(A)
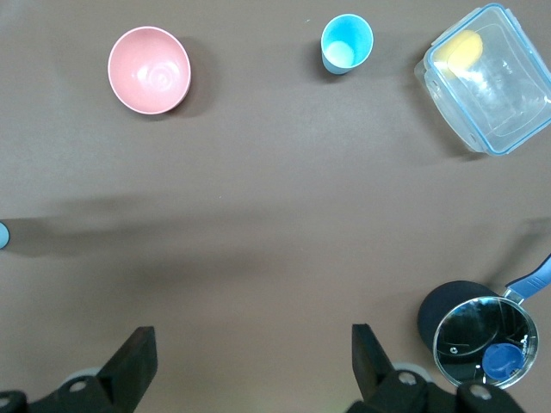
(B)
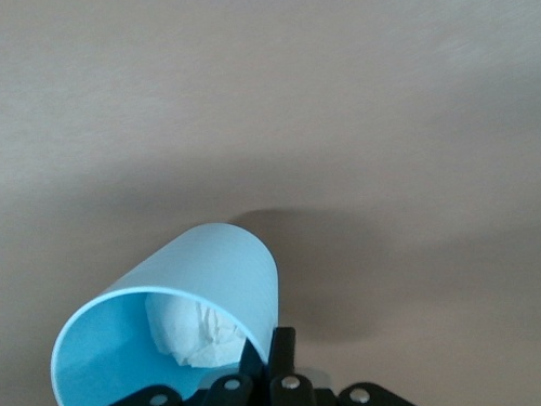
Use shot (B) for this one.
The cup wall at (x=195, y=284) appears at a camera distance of 13.3 centimeters.
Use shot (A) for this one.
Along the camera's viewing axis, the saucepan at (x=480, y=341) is 57.8 centimeters out.
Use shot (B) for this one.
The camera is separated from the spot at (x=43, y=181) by 22.3 centimeters.
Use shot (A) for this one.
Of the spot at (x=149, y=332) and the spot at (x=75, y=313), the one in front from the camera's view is the spot at (x=149, y=332).
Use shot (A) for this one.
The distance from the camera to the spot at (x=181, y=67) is 55.7 centimeters.
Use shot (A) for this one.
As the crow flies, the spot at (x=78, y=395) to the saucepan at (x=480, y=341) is 65.9 centimeters.
